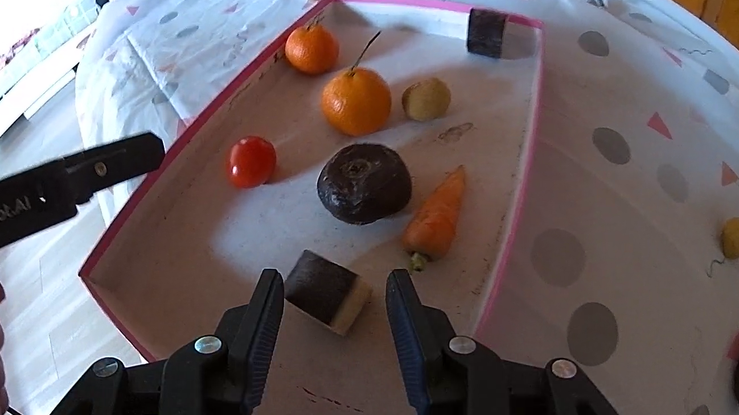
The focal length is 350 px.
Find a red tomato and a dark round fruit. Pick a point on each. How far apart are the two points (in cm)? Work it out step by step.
Red tomato: pixel (251, 159), depth ≈ 18.6 cm
Dark round fruit: pixel (365, 182), depth ≈ 15.9 cm
Difference in the image plane ≈ 6.0 cm
Depth difference = 18.6 - 15.9 = 2.7 cm
Total distance = √(difference in the image plane² + depth difference²) = √(6.0² + 2.7²) = 6.6 cm
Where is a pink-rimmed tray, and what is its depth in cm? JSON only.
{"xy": [185, 254], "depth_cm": 18.3}
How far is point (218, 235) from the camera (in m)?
0.19
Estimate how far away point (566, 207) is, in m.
0.15
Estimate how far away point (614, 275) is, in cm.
12.9
